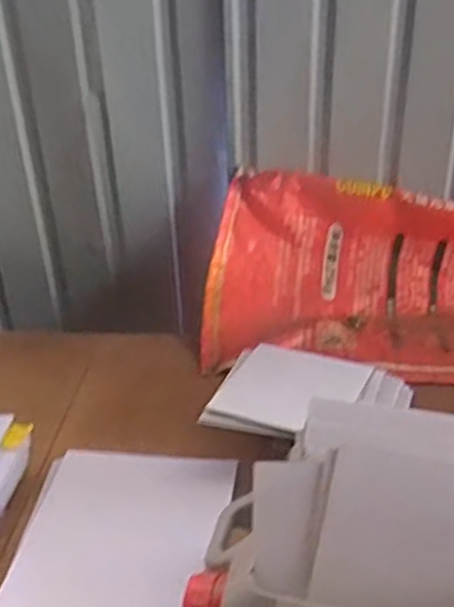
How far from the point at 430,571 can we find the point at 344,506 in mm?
85

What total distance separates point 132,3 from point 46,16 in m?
0.128

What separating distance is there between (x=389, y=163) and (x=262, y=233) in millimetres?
244

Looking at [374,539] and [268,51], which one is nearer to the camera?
[374,539]

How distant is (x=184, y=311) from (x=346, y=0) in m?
0.563

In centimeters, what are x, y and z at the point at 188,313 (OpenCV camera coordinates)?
(-6.8, 2.1, 133.4)

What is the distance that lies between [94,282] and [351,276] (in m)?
0.461

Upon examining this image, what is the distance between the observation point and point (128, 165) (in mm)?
1251

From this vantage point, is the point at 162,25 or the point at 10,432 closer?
the point at 10,432

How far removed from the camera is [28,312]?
1391mm

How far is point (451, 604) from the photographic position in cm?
52.9

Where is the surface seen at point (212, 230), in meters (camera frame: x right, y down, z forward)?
(-0.022, -0.120, 1.264)

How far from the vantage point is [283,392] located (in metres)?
0.914

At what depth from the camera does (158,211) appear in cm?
127.3

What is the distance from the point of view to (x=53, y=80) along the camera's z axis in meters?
1.204

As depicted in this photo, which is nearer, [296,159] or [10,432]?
[10,432]

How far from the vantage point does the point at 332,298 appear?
1232 millimetres

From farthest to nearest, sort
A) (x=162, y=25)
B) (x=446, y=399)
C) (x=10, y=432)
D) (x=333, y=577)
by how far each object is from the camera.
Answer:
(x=162, y=25)
(x=446, y=399)
(x=10, y=432)
(x=333, y=577)

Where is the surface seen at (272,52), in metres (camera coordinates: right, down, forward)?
(0.072, -0.378, 1.174)

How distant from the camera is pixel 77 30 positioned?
116.2cm

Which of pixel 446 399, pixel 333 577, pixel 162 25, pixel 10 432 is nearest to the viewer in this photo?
pixel 333 577

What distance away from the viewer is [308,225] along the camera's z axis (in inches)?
49.20

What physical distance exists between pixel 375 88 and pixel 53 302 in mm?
676
